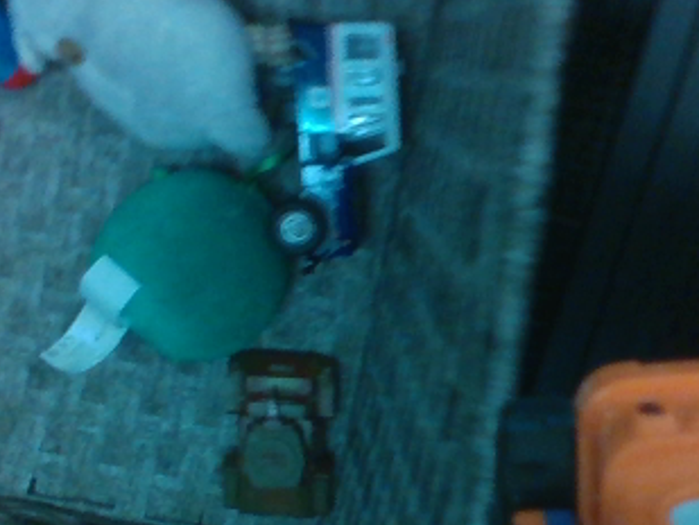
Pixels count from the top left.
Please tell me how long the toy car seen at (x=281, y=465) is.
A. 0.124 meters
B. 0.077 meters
B.
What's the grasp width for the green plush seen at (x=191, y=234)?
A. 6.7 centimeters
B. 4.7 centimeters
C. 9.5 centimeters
A.
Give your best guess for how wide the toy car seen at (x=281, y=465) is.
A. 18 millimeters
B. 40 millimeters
B.
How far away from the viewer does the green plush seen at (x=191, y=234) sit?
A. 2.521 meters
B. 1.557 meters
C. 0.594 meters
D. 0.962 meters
C.
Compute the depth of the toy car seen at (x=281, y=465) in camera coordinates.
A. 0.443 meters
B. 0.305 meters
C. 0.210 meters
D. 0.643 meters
D.
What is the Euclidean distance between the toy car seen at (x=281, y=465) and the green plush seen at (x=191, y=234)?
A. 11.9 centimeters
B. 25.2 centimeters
A.
